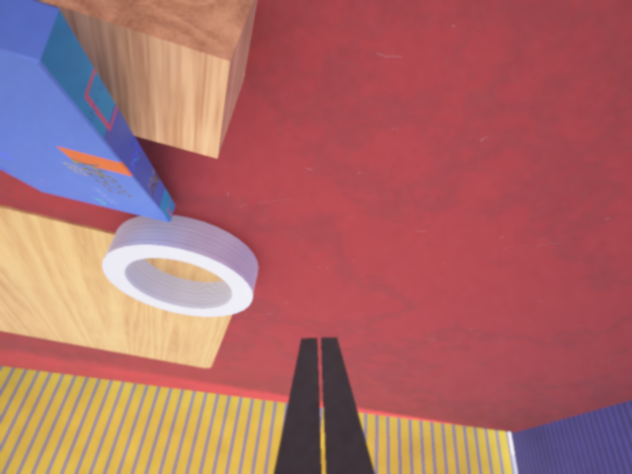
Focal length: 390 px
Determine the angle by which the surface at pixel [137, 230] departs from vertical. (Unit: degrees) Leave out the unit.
0
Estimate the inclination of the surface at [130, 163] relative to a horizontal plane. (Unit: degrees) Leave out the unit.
89
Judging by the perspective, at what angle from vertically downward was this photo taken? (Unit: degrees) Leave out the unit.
55
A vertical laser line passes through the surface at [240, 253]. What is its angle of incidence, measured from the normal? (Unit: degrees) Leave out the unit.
90
